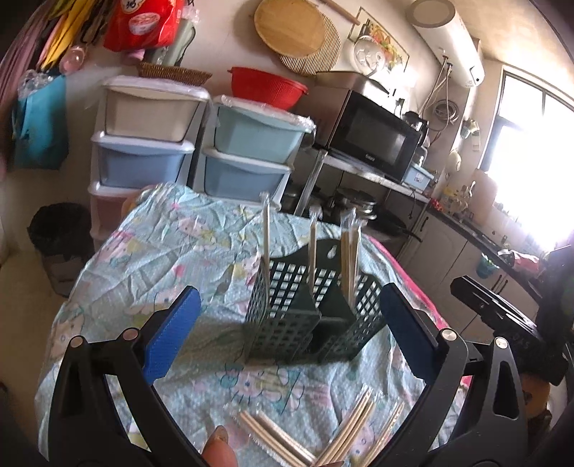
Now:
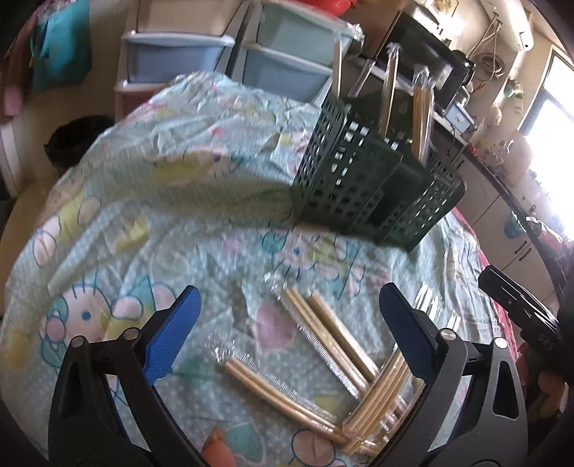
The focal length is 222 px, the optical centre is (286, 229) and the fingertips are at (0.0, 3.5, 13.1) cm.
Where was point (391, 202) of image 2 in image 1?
[323, 337]
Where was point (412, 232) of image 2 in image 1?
[354, 342]
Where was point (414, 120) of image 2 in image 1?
[342, 262]
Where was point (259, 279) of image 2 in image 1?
[221, 407]
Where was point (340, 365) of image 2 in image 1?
[284, 457]
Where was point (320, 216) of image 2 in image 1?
[265, 353]
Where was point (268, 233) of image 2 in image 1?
[224, 376]
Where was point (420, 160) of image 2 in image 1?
[349, 295]
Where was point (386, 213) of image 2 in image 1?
[321, 344]
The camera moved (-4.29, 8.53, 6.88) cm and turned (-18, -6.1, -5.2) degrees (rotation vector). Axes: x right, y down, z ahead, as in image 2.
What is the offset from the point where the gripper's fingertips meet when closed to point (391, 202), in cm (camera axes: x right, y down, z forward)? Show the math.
Same point in image 1: (323, 337)
Lens distortion: too large to triangulate
Depth by eye ~ 20.8 cm
Right of the camera ~ 10.7 cm
Down from the camera ~ -2.7 cm
From the fingertips = (right, down, depth) - fingertips = (10.7, -2.7, 20.8) - (0.0, 3.5, 13.1) = (10.7, -6.2, 7.7) cm
Between the fingers? no
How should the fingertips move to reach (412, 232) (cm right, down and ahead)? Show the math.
Same point in image 1: (354, 342)
Lens distortion: too large to triangulate
Depth by eye ~ 24.2 cm
Right of the camera ~ 15.5 cm
Down from the camera ~ 0.4 cm
From the fingertips = (right, down, depth) - fingertips = (15.5, 0.4, 24.2) - (0.0, 3.5, 13.1) = (15.5, -3.1, 11.1) cm
Between the fingers? no
